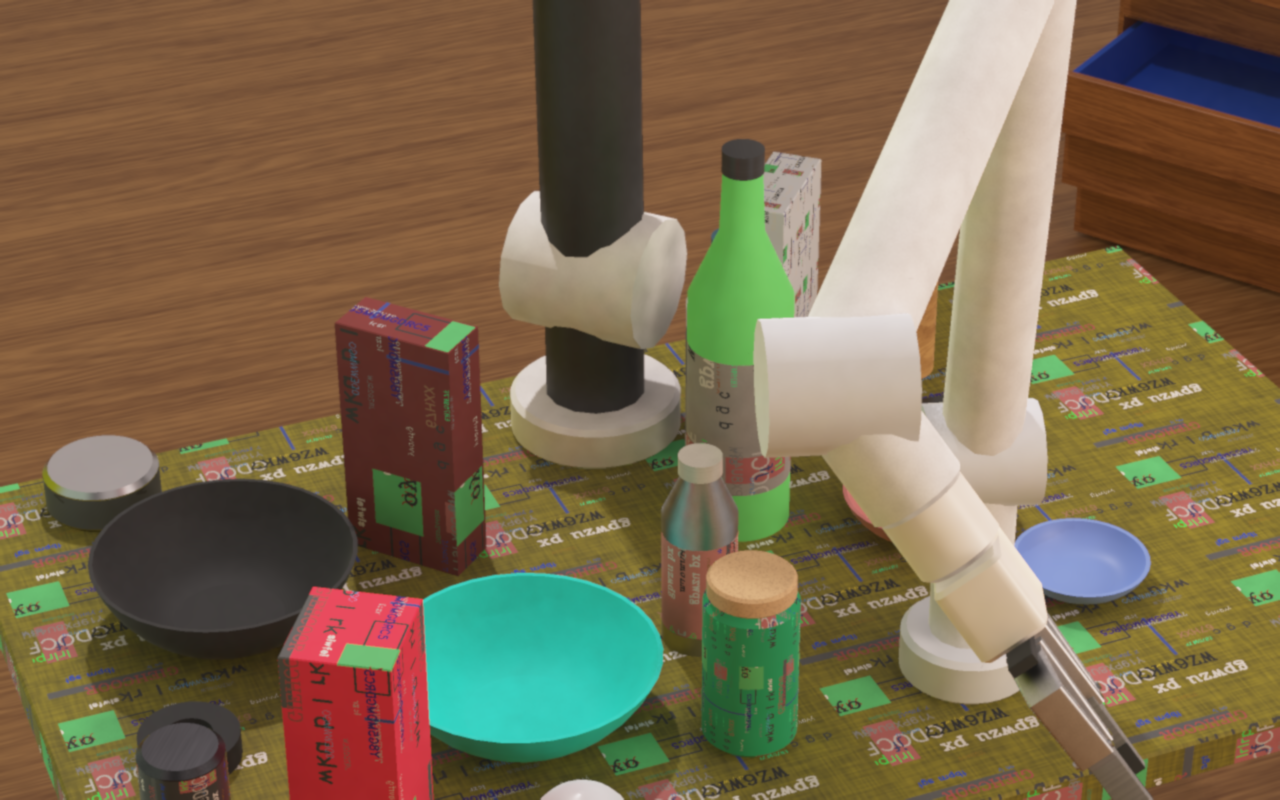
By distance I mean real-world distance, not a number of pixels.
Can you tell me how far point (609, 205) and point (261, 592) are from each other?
1.227 ft

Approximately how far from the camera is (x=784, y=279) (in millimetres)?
2079

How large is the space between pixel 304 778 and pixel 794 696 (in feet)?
1.106

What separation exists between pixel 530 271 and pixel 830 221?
1.720 metres

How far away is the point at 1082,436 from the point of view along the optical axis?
2279 mm

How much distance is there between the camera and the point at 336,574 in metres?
2.073

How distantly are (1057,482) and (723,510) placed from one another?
0.347 m

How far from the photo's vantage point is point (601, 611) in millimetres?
2022

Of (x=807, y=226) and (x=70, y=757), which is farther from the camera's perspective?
(x=807, y=226)

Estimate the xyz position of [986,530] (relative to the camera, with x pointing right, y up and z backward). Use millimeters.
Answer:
(173, -65, -1483)

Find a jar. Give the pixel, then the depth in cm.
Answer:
(750,653), 189.7 cm

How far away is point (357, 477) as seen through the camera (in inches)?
83.59

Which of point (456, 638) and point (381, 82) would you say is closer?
point (456, 638)

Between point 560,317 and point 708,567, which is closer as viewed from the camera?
point 708,567

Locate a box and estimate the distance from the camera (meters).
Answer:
[412,434], 2.077 meters

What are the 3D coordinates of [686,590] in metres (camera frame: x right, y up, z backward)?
(0.032, -0.129, -2.015)

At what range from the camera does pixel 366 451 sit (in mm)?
2106

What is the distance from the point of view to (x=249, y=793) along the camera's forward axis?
75.60 inches

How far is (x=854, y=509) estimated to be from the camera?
214.2cm
